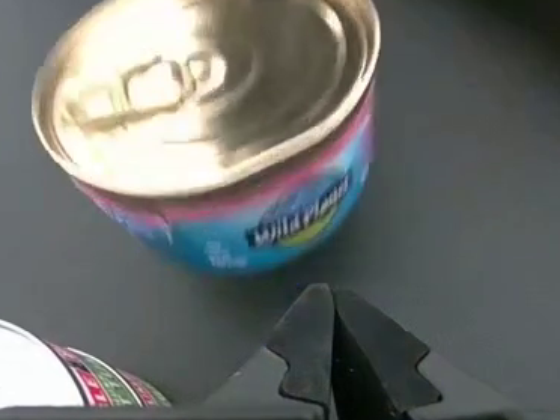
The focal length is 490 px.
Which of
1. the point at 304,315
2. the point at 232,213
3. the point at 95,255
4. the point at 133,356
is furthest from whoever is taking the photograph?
the point at 95,255

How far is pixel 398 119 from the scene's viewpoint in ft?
0.64

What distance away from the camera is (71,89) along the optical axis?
4.90 inches

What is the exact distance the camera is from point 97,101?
4.88 inches

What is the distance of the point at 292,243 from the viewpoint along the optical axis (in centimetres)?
12.8

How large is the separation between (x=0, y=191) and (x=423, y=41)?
197 mm

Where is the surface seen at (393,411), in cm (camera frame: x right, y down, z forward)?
(1.4, 2.6, 6.1)

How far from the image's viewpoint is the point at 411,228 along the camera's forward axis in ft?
0.56

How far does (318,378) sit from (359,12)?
9.6 cm

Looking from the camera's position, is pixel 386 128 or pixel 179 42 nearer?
pixel 179 42

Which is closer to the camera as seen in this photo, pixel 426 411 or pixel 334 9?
pixel 426 411

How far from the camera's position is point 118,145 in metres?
0.12

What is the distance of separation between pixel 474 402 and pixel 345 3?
0.343 ft

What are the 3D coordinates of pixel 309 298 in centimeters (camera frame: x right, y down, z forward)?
(0.6, 1.7, 9.6)

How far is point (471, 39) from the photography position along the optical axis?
0.21 meters

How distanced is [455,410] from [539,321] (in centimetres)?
11.0

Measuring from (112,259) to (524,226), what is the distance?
150 millimetres

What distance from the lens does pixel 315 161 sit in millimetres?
110

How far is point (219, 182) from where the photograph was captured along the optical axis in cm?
10.3

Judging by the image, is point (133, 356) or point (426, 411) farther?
point (133, 356)

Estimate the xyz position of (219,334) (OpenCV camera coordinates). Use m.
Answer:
(-0.021, 0.043, 0.166)

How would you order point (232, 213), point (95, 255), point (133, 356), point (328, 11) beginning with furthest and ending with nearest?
point (95, 255) → point (133, 356) → point (328, 11) → point (232, 213)

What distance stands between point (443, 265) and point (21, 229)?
0.550 ft
